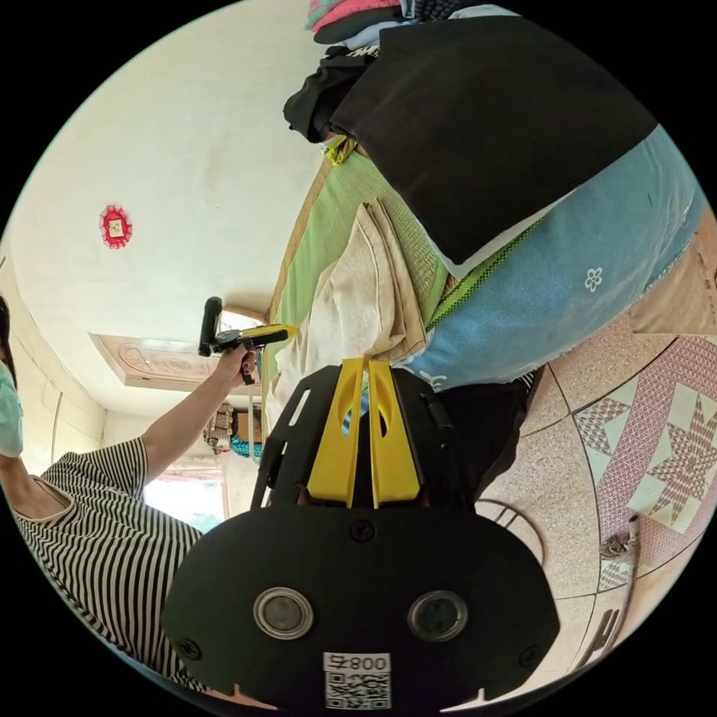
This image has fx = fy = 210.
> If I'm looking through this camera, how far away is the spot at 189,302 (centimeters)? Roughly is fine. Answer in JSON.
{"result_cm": 110}
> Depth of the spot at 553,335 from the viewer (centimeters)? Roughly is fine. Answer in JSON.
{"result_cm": 15}
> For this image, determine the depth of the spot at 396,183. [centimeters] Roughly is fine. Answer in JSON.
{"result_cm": 11}
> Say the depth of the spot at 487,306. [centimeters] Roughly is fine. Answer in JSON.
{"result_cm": 14}
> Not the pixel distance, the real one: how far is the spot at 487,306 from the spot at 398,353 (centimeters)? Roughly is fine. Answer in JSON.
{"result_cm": 8}
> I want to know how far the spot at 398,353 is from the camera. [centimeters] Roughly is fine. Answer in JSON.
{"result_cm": 17}
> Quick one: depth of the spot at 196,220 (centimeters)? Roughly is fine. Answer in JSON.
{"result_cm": 73}
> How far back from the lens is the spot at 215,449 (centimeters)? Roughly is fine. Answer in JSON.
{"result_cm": 204}
